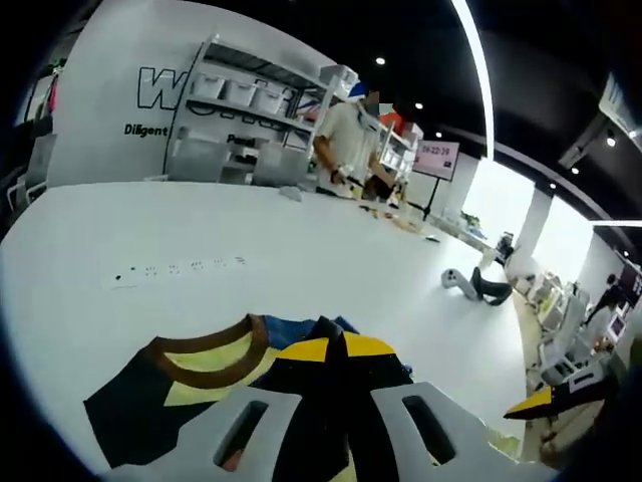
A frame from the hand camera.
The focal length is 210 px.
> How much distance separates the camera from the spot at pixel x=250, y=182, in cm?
~160cm
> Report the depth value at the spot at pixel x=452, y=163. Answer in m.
~1.46m
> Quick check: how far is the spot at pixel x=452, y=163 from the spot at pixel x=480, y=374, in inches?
~67in
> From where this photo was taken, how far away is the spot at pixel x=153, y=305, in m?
~0.20m
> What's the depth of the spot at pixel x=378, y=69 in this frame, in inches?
~109in
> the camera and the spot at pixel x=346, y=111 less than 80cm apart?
no
